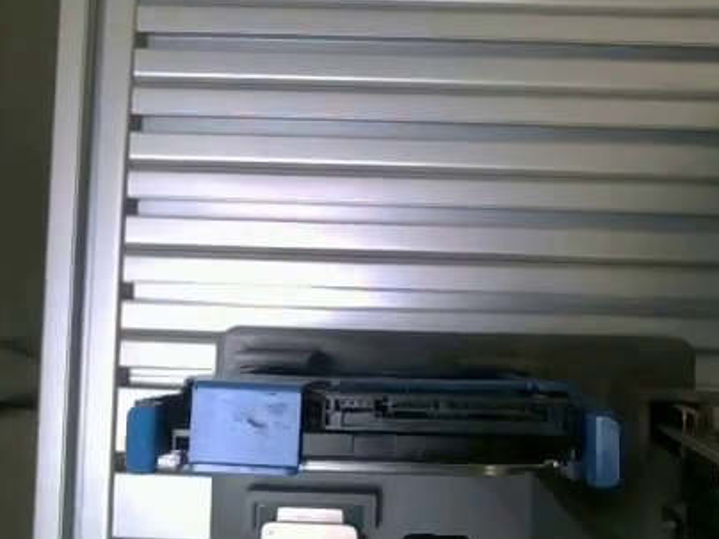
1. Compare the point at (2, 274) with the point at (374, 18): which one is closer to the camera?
the point at (374, 18)
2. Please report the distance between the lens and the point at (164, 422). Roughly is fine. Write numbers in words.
seventeen centimetres
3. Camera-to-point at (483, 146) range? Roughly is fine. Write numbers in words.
thirty-three centimetres
